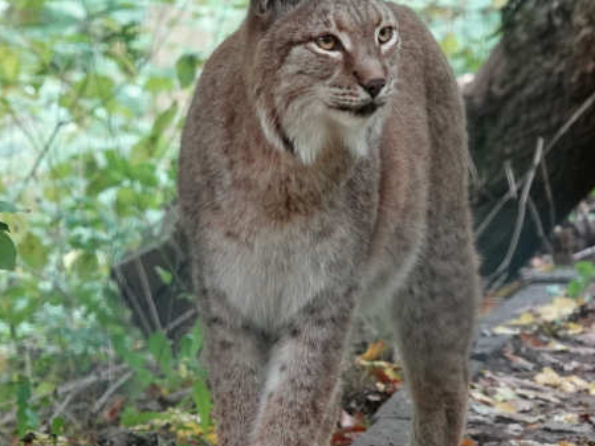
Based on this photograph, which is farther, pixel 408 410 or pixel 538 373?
pixel 538 373

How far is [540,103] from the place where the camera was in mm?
12976

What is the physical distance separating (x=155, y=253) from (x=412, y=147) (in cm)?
445

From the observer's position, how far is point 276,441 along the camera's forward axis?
7320mm

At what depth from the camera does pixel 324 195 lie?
759 centimetres

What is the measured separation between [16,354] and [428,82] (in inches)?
156

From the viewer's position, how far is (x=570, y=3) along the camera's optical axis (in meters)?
12.4

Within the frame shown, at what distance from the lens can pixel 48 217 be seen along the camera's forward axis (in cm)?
1364

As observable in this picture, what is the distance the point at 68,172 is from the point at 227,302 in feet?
18.9

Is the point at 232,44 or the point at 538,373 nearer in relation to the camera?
the point at 232,44

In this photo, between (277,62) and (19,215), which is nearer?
(277,62)

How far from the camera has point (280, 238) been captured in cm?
749

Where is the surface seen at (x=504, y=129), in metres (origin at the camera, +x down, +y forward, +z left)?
(-0.46, 13.22, -1.02)

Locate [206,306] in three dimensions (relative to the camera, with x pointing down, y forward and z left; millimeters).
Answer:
(239, 7694, 262)

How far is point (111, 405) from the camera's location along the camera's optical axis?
11.5 meters

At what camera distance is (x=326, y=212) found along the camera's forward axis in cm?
758

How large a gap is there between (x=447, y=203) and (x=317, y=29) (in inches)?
69.8

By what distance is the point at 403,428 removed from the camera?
9934 millimetres

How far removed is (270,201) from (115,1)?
19.3ft

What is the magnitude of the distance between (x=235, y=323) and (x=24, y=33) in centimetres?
613

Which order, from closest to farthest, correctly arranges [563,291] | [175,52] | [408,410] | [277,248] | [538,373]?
[277,248], [408,410], [538,373], [563,291], [175,52]

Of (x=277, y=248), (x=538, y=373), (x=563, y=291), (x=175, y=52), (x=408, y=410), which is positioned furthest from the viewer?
(x=175, y=52)

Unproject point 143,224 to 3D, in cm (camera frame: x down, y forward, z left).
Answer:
(1, 1345, 77)
